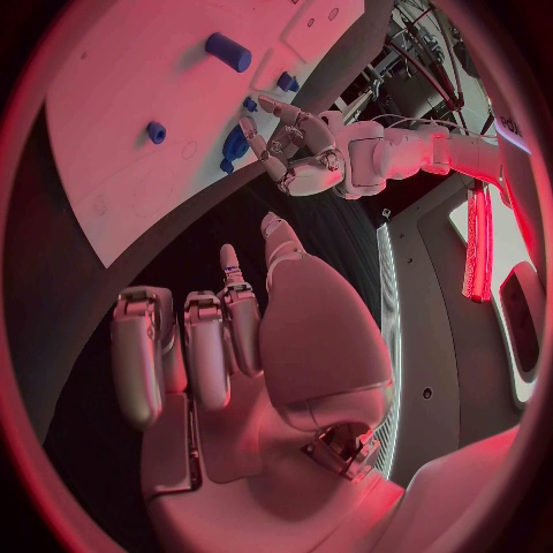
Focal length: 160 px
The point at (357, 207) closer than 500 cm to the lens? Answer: yes
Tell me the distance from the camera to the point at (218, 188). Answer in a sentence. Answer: The depth is 33.3 cm.
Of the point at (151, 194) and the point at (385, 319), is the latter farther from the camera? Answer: yes
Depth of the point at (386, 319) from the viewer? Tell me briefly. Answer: 173.6 cm, roughly.
